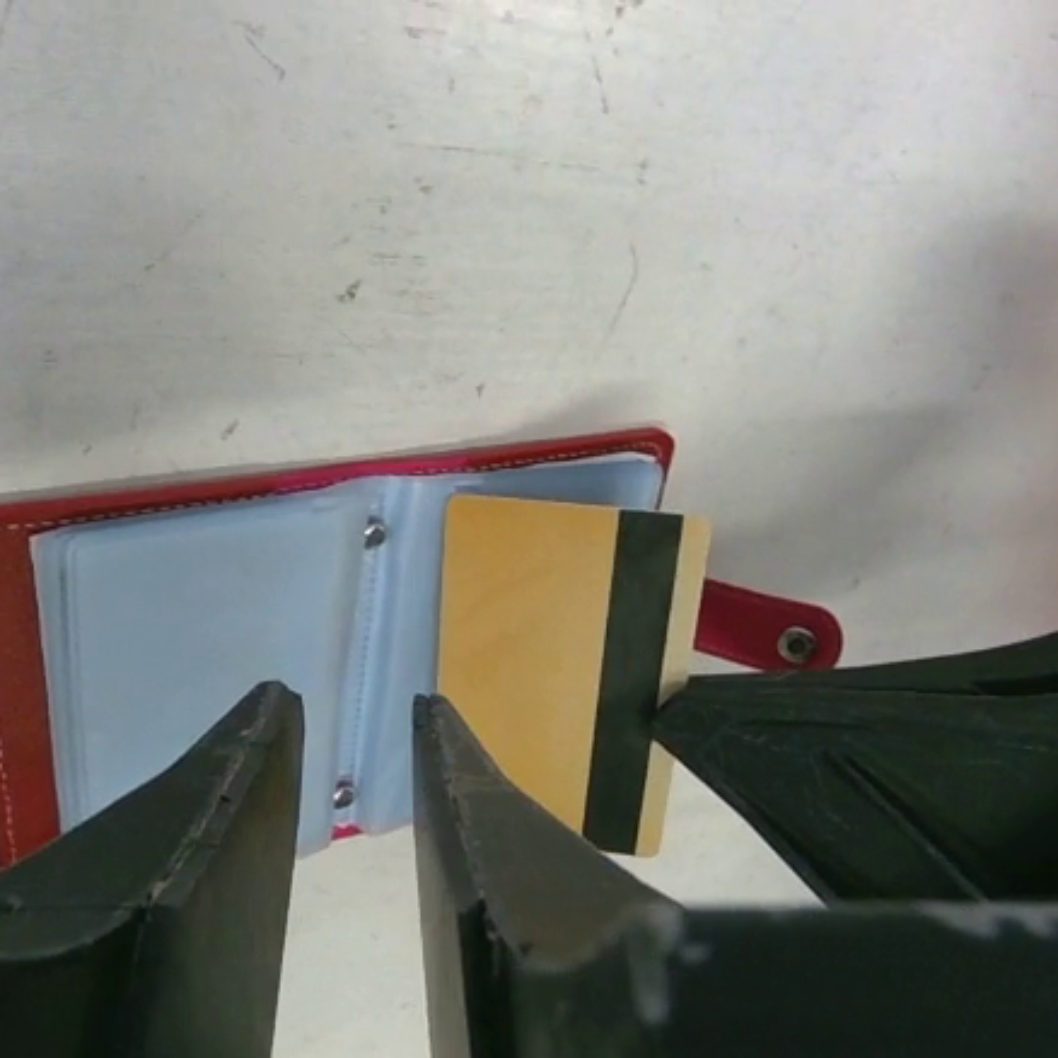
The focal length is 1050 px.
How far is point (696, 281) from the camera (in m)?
0.230
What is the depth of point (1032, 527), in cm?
35.2
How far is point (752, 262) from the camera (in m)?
0.234
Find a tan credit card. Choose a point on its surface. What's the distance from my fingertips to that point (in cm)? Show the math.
Where the fingertips would meet: at (352, 712), depth ≈ 14.9 cm
Tan credit card: at (576, 578), depth ≈ 22.1 cm
Ahead = object depth − fingertip depth = 22.1 − 14.9 = 7.2 cm
Right of the fingertips ≈ 4.5 cm
Down from the fingertips ≈ -2.0 cm
Total distance = √(ahead² + right² + down²) = √(7.2² + 4.5² + (-2.0)²) = 8.7 cm
